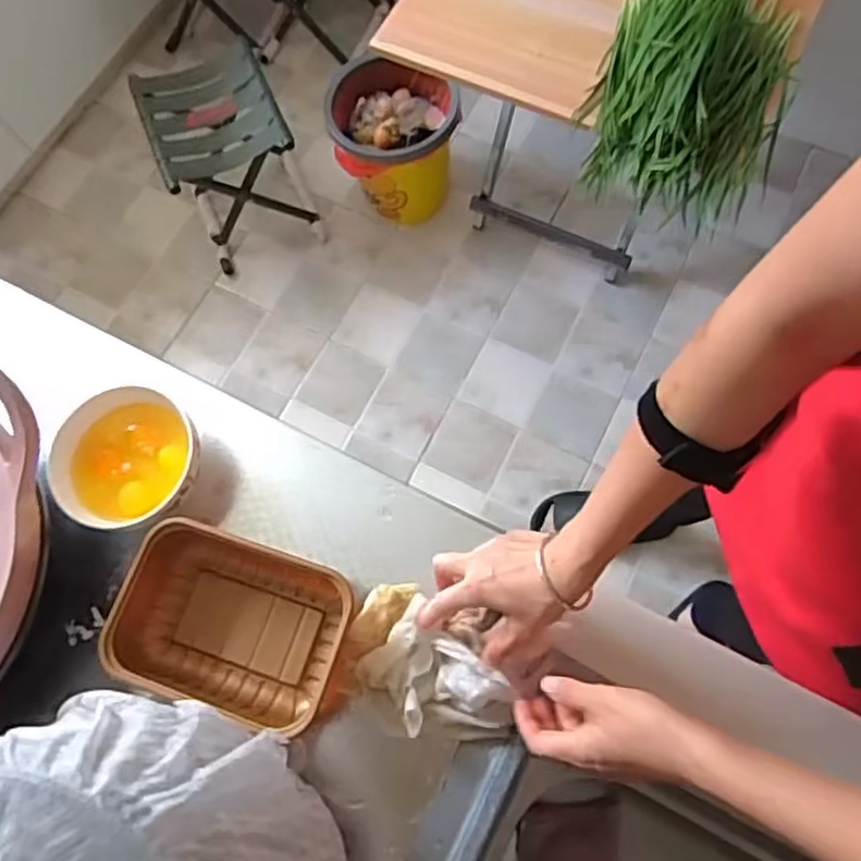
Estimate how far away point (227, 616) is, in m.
0.584
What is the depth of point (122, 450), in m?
0.635
